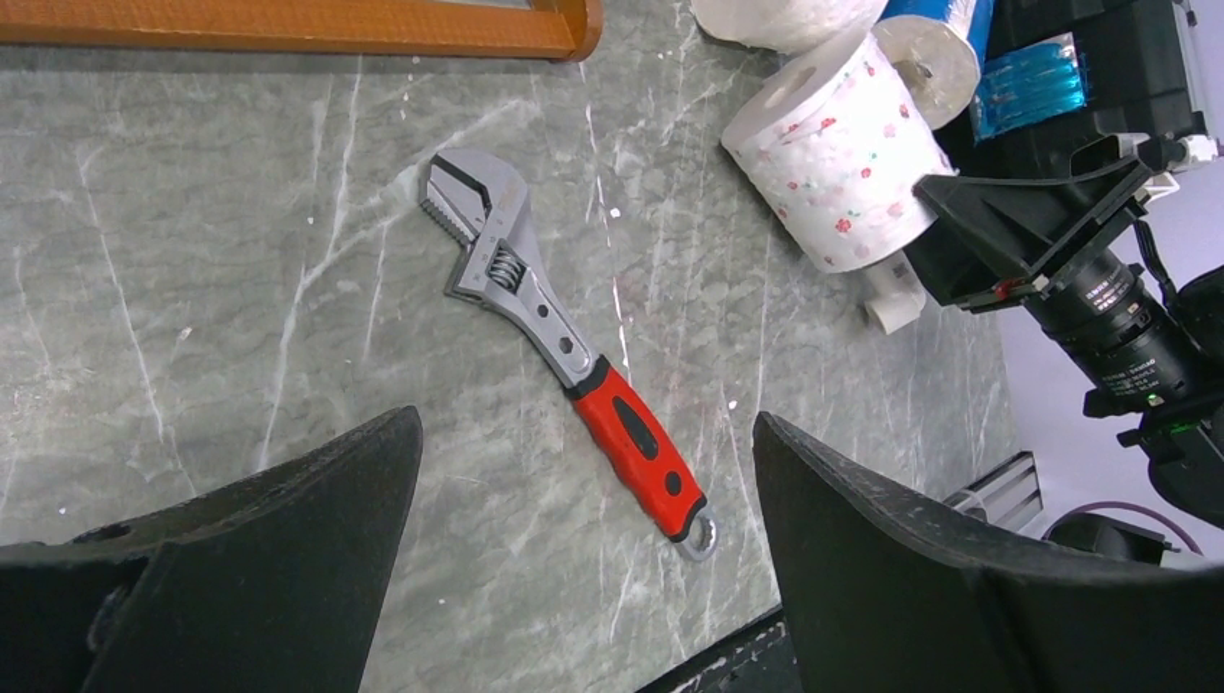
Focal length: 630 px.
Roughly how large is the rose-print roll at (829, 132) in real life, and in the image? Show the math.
Actual size ≈ 14.2 cm
Edges: (782, 69), (911, 240)
Size in the image = √((911 - 782)² + (240 - 69)²) = 214 px
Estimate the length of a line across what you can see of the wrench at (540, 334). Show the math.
Actual size ≈ 18.9 cm
Edges: (437, 153), (629, 489)
Size in the image = √((629 - 437)² + (489 - 153)²) = 387 px
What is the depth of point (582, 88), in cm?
35.1
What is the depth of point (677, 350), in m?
0.374
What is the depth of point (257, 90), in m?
0.240
